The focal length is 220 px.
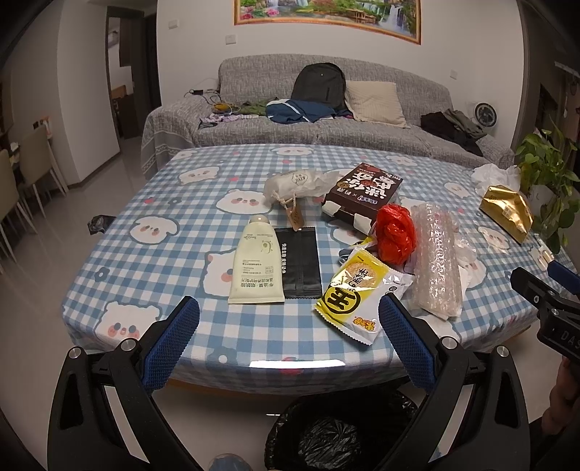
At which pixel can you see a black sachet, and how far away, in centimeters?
(300, 263), 27.6 centimeters

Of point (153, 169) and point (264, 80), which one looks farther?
point (264, 80)

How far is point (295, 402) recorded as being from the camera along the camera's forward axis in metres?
0.31

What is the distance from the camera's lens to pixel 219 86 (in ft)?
4.62

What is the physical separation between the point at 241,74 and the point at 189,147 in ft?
2.59

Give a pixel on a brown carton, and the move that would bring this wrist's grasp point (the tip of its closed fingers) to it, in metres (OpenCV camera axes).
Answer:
[364,190], offset (0.121, -0.109, 0.201)

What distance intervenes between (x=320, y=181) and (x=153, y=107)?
3605mm

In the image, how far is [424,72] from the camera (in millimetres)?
1247

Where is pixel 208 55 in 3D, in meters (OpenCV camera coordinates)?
(-0.638, -1.466, 1.262)

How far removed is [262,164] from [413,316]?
0.45m

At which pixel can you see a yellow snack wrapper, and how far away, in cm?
(357, 290), 23.9 cm

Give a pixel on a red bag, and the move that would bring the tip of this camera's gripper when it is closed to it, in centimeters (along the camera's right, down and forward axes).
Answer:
[395, 234], offset (12.8, -3.9, 11.4)

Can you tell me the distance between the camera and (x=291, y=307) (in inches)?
9.13

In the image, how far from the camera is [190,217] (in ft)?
1.15

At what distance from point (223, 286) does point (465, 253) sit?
0.38m

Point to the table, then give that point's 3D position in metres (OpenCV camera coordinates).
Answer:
(152,261), at (-0.191, 0.033, 0.273)

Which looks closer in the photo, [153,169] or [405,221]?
[405,221]

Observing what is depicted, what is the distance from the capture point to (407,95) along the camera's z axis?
4.234ft

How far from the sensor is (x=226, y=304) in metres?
0.23

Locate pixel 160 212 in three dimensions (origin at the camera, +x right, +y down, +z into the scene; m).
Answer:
(-0.234, -0.046, 0.362)

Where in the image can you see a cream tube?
(258,266)

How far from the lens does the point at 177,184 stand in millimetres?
443

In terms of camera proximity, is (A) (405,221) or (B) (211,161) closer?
(A) (405,221)
